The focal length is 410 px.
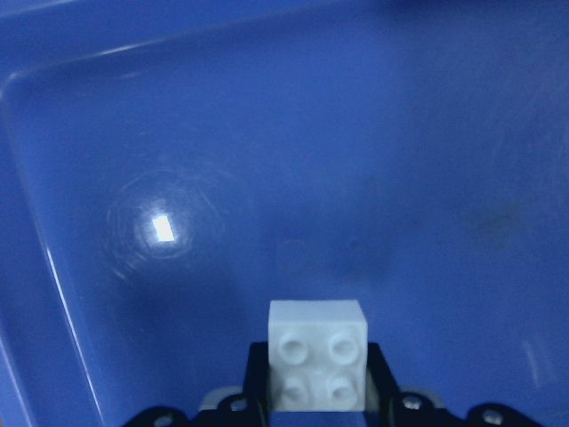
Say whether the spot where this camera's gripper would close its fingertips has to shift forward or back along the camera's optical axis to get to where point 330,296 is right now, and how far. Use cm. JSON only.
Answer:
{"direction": "forward", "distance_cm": 4.0}

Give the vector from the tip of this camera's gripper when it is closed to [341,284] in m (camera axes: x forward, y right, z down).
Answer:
(0.039, 0.014, -0.024)

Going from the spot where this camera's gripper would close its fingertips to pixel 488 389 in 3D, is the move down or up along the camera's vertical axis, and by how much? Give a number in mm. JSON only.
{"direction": "down", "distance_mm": 31}

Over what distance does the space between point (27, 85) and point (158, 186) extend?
7.2cm

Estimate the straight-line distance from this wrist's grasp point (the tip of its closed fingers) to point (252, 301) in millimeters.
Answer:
52

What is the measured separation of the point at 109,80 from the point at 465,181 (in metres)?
0.168

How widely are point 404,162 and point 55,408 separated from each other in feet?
0.650

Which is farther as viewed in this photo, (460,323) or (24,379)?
(460,323)

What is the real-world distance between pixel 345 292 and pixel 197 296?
72mm

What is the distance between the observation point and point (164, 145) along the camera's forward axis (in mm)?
189

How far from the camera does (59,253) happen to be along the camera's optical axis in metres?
0.198

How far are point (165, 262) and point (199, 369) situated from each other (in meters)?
0.058

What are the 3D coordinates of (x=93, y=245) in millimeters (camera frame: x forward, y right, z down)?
(197, -93, 15)

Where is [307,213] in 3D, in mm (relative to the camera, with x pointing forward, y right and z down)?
(193, 9, 1)

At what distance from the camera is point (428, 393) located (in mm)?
119

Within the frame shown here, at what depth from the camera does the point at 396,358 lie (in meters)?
0.205

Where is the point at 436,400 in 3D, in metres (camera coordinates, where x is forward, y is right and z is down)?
(0.117, 0.042, 0.053)

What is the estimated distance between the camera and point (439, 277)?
19.8 cm

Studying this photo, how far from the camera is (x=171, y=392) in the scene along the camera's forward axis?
0.210 metres

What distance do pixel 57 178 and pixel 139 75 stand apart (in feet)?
0.203

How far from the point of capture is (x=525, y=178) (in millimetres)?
190

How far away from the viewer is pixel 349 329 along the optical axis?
0.135 m

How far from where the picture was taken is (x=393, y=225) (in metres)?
0.194

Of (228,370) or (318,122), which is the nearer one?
(318,122)
